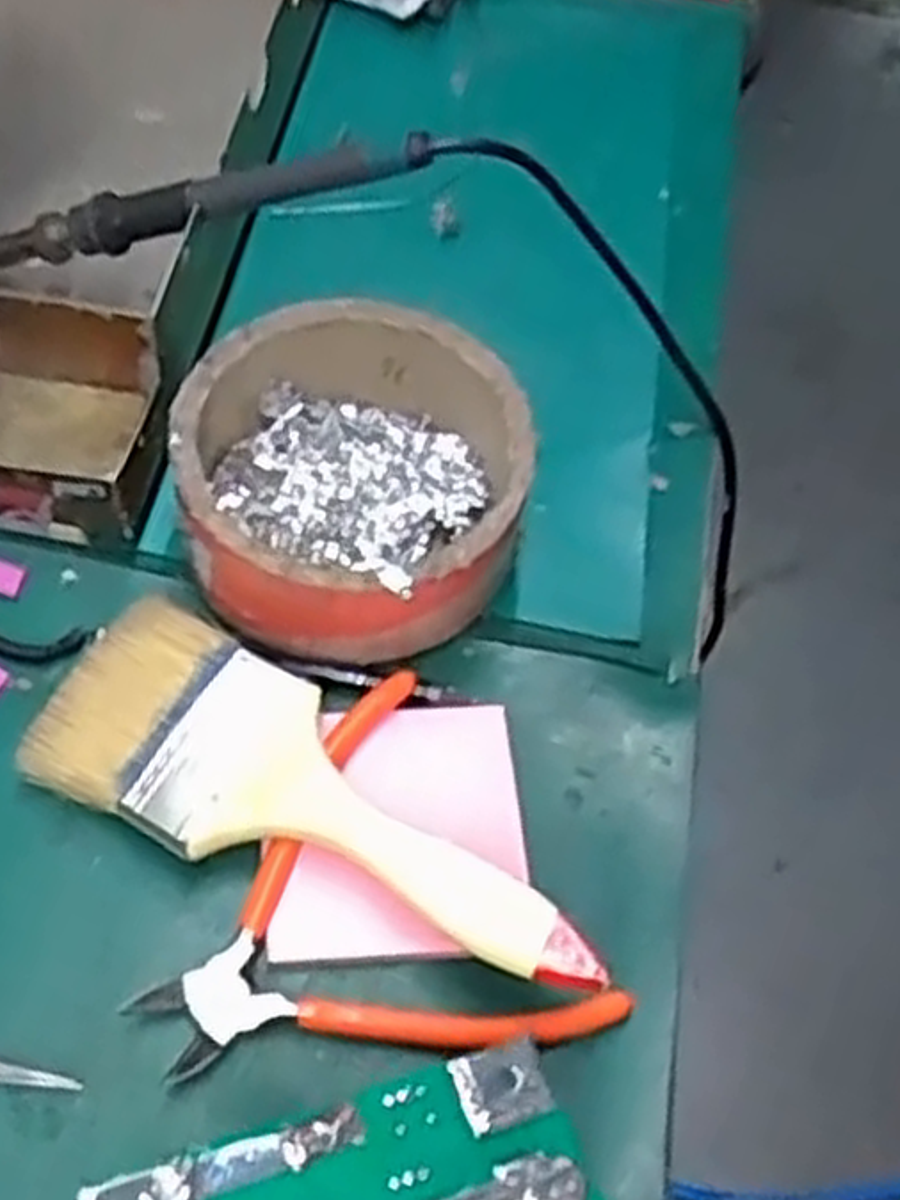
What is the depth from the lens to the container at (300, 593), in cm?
48.5
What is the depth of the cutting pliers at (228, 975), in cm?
43.2
